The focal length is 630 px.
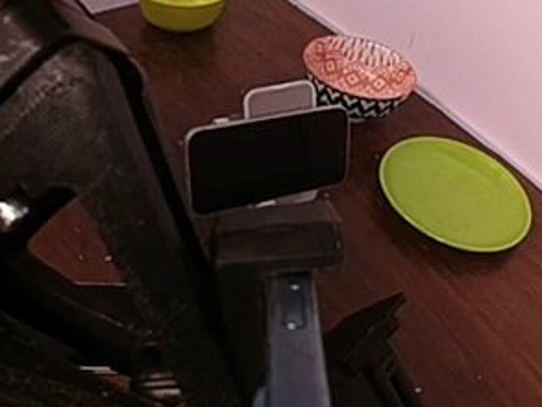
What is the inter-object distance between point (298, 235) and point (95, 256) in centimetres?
38.8

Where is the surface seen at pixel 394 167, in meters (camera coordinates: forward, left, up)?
(0.581, -0.116, 0.034)

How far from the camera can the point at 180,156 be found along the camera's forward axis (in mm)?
569

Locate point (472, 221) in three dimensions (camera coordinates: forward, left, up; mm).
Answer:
(555, -184, -14)

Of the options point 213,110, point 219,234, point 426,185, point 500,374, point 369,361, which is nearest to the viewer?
point 219,234

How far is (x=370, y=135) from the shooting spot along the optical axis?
0.633m

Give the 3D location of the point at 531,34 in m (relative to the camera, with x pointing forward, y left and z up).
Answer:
(0.595, -0.266, 0.179)

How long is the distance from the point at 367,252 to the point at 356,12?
1.299ft

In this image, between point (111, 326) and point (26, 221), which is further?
point (111, 326)

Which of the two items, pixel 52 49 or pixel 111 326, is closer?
pixel 52 49

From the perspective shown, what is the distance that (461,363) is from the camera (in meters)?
0.446

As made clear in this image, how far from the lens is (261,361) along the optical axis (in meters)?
0.112

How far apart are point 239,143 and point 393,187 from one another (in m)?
0.159

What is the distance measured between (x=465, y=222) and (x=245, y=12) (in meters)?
0.415

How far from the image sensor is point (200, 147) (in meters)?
0.469

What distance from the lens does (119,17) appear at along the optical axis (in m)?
0.744

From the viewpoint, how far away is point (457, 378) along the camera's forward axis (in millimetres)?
437

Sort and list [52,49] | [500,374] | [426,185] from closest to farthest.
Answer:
1. [52,49]
2. [500,374]
3. [426,185]

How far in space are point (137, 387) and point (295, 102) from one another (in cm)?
40.9

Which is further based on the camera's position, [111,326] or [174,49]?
[174,49]

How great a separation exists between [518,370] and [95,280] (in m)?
0.332

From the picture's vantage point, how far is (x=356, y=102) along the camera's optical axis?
0.589 m

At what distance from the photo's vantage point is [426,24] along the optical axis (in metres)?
0.703
